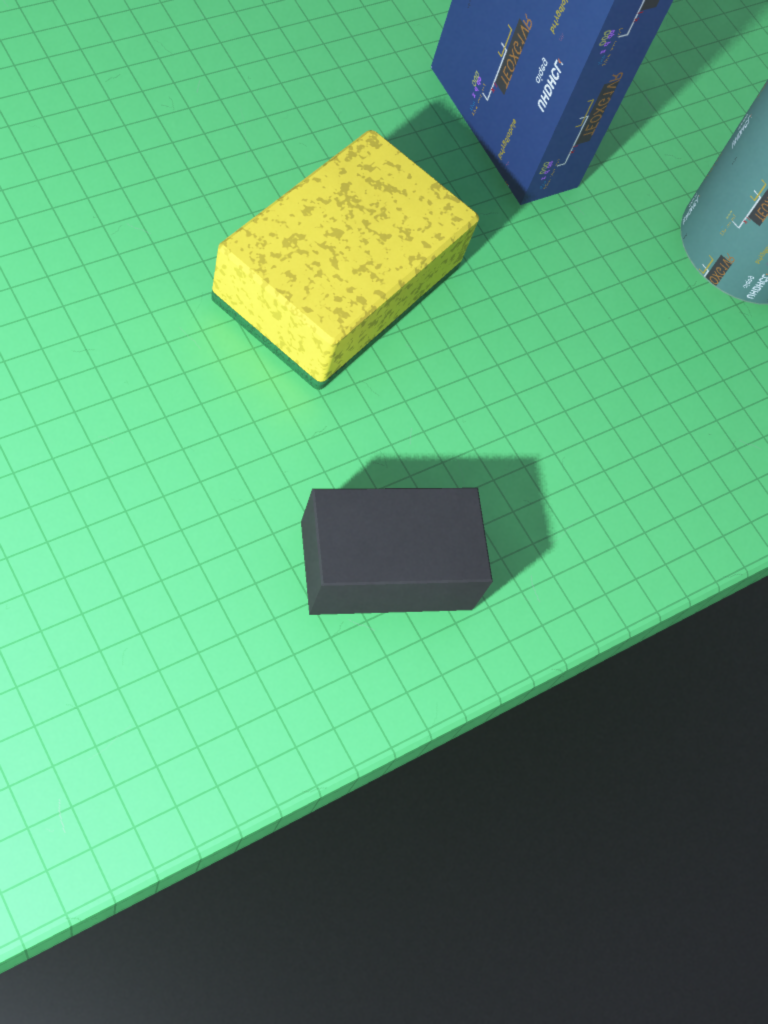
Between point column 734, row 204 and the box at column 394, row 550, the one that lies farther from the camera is point column 734, row 204.
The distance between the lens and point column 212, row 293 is 57.5 centimetres.
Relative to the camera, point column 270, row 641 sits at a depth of 51.4 centimetres.
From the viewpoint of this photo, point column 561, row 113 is 58.4 centimetres away.
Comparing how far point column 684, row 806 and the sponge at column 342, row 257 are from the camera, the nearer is the sponge at column 342, row 257.
